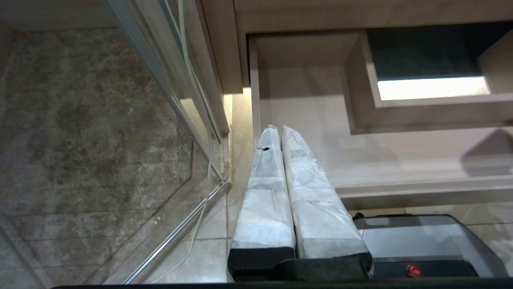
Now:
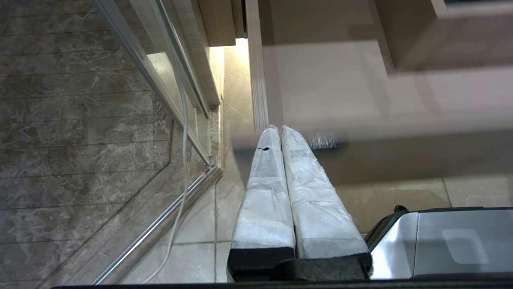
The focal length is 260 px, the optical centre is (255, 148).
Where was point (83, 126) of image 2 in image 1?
[123, 148]
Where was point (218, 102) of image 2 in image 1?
[228, 130]
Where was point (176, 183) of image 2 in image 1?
[197, 193]
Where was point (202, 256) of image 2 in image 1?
[217, 248]
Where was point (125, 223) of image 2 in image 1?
[159, 224]
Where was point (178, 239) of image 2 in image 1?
[198, 236]
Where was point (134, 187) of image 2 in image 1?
[164, 196]
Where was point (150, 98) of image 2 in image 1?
[175, 126]
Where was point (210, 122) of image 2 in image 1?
[222, 146]
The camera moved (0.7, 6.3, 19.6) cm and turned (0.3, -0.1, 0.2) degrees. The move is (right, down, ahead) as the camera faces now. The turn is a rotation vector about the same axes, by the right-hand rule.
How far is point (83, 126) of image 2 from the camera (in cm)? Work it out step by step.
Same point in image 1: (123, 148)
Lens distortion: small
Without the rotation = (123, 148) rotated by (-0.3, 0.1, -0.2) degrees = (124, 150)
Disparity in x = 124 - 83 = 41 px
Pixels from centre = 124 - 255 = -131 px
Depth = (focal length · move right - pixels from centre · move ahead) / disparity = (260 · 0.7 - (-131) · 19.6) / 41 = (182 - (-2567.6)) / 41 = 2749.6 / 41 = 67.1 cm
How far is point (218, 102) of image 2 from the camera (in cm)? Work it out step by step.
Same point in image 1: (228, 130)
Lens distortion: small
Without the rotation = (228, 130) rotated by (-0.3, 0.1, -0.2) degrees = (228, 131)
Disparity in y = 131 - 102 = 29 px
Pixels from centre = 131 - 148 = -17 px
Depth = (focal length · move down - pixels from centre · move ahead) / disparity = (260 · 6.3 - (-17) · 19.6) / 29 = (1638 - (-333.2)) / 29 = 1971.2 / 29 = 68.0 cm
